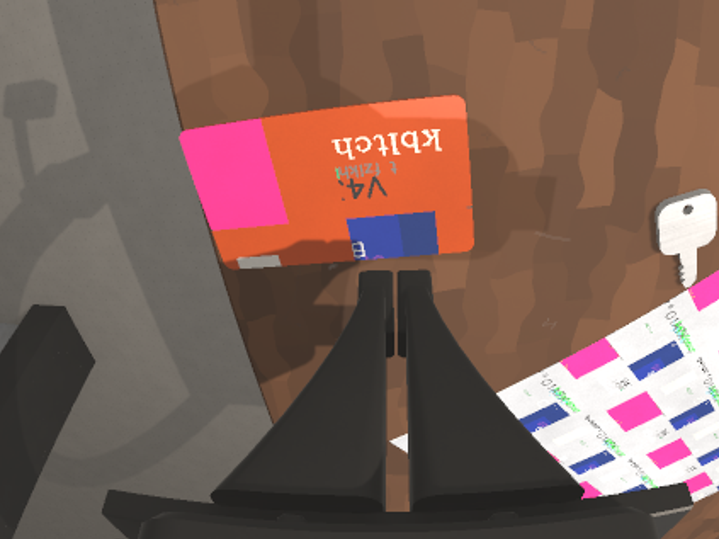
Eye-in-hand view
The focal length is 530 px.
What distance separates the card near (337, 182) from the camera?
~159 millimeters.
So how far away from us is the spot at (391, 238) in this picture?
~171 millimeters.
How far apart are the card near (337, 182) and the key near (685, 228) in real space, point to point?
~117 millimeters.
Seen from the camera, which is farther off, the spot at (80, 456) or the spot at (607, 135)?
The spot at (80, 456).
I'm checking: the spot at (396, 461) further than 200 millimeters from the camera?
Yes.
